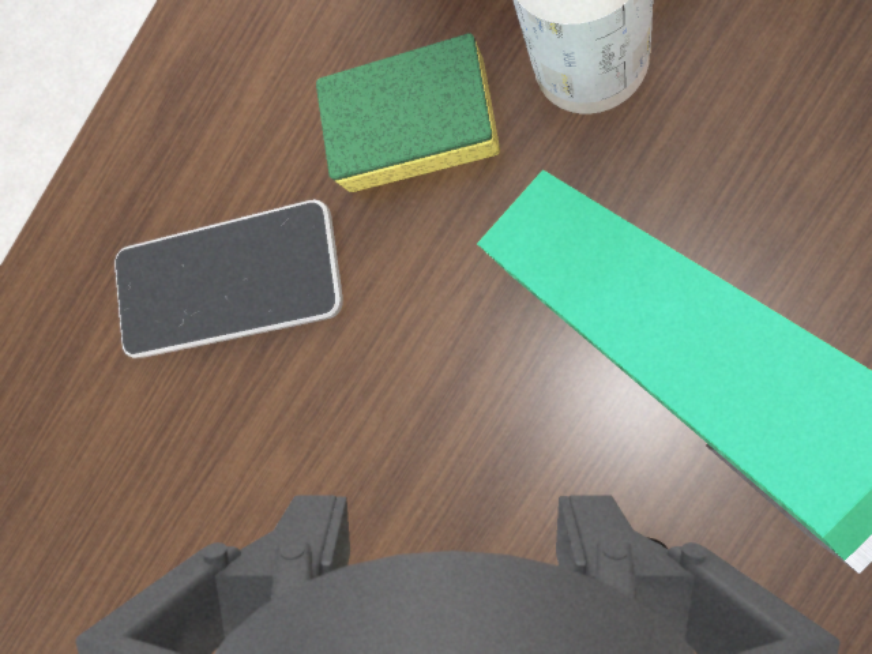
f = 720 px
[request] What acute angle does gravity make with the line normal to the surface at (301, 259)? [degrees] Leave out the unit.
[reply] 0
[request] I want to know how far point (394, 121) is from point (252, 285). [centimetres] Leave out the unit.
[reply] 12.9
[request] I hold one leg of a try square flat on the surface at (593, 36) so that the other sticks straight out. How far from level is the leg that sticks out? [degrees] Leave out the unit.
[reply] 0
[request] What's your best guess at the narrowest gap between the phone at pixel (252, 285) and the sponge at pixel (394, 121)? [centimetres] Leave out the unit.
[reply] 1.6
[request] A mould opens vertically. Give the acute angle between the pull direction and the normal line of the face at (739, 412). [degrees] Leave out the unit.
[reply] 32
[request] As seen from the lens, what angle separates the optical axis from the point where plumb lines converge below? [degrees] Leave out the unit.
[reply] 16
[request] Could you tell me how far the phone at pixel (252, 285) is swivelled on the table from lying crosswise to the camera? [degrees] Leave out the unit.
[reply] 9
